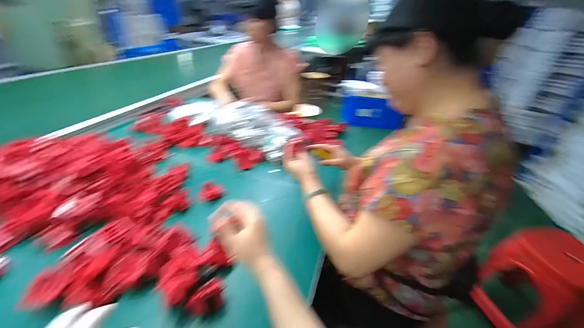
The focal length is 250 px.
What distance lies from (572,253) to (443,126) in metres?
1.272

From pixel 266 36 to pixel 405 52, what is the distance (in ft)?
3.582

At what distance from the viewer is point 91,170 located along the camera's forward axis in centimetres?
67.8

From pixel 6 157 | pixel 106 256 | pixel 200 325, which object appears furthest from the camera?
pixel 6 157

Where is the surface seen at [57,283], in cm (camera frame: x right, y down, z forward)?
(-42.7, 21.7, 45.4)

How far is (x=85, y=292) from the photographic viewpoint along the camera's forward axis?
446 millimetres

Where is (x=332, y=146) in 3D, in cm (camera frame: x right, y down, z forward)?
(12.3, -5.3, 76.8)

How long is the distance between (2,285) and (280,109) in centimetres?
125.9

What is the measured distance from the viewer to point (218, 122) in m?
1.111

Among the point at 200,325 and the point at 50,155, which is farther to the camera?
the point at 50,155

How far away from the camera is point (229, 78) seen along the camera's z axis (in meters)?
1.483

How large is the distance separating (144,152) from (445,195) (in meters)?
0.908

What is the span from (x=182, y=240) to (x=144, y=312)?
0.147 meters

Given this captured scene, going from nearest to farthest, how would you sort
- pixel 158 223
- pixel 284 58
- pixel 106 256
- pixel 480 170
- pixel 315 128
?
pixel 480 170, pixel 106 256, pixel 158 223, pixel 315 128, pixel 284 58

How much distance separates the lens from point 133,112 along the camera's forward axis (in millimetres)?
1185

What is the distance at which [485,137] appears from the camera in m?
0.382

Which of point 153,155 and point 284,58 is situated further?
point 284,58

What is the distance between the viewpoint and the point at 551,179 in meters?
1.803

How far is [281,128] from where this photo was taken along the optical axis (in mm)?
1039

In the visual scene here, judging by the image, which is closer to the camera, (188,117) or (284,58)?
(188,117)

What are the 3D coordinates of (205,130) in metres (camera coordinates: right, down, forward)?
(-0.374, -0.145, 1.072)

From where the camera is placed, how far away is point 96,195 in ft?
2.024

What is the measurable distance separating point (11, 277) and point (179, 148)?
1.812 ft
